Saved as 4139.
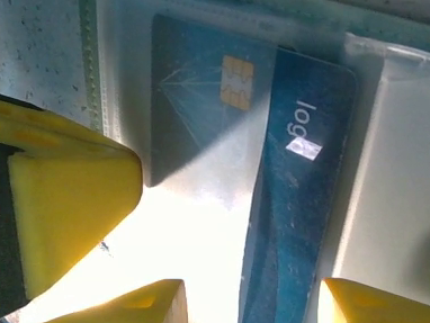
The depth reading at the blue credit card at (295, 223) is 10.3 cm.
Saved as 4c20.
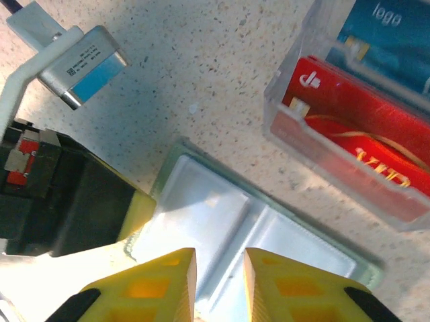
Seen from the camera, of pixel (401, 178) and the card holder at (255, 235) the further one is the card holder at (255, 235).
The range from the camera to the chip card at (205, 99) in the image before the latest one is 11.2 cm.
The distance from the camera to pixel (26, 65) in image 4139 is 18.0 cm.
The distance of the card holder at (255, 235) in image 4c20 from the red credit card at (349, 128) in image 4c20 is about 8.8 cm.
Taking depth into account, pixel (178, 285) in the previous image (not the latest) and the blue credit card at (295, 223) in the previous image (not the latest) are 3.1 cm apart.
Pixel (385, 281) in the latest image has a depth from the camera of 15.2 cm.
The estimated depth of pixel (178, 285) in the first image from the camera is 8.8 cm.
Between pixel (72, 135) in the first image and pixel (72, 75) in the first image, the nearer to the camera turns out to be pixel (72, 135) in the first image.
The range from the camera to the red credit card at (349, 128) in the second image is 13.1 cm.
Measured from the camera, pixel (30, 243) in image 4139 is 9.9 cm away.
